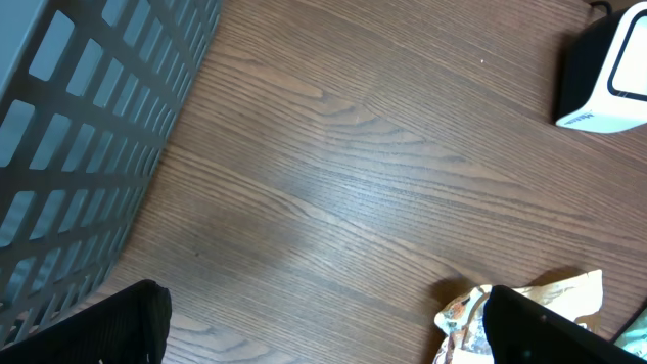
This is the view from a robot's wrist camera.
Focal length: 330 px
If I'm looking through this camera, how far away is pixel (503, 77)? Answer: 407 mm.
Checking: how far is pixel (68, 155) from my camera right now? Answer: 169 mm.
170 mm: is pixel (602, 287) farther than that from the camera? Yes or no? Answer: Yes.
how far away is pixel (192, 135) from the camera in this shot Answer: 357 mm.
Can you tell how far pixel (493, 205) is from the camera? Answer: 399 mm.
I'd like the distance from the camera to pixel (103, 281). Answer: 324 mm.
Please tell me the depth of pixel (486, 239) as seen from the camera. Answer: 396 mm.
